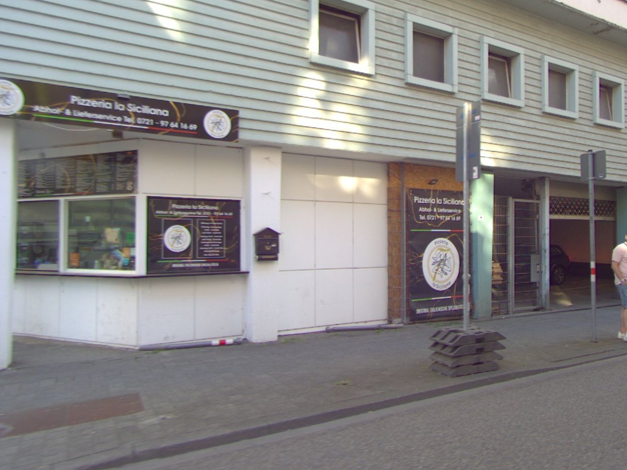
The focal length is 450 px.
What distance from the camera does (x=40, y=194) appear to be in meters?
7.36

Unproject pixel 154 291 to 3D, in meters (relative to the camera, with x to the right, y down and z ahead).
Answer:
(-2.30, 0.79, 6.68)

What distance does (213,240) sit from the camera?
23.3 feet

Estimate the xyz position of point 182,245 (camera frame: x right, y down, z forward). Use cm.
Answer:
(-195, 15, 686)

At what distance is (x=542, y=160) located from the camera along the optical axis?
9.64 meters

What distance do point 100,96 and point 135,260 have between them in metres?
2.17

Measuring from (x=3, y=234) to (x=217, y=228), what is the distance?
2.66m

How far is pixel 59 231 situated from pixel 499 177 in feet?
32.2

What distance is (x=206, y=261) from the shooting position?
23.1ft

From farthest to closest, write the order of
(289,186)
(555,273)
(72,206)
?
(555,273) → (72,206) → (289,186)

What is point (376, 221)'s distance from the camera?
846cm

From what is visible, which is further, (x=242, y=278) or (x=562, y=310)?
(x=562, y=310)

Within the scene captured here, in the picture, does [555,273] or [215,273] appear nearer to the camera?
[215,273]

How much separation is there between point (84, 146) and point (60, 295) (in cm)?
222

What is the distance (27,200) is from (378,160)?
614cm

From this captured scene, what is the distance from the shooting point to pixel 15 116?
228 inches

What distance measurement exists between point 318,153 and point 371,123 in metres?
1.05

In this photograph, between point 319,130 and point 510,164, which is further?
point 510,164

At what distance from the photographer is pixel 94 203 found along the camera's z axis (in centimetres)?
835

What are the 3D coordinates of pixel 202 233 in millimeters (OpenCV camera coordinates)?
(-1707, -19, 7027)

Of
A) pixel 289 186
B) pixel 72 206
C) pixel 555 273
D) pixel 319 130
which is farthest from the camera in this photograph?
pixel 555 273

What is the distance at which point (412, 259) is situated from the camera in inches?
332

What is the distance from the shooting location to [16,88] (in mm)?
5430
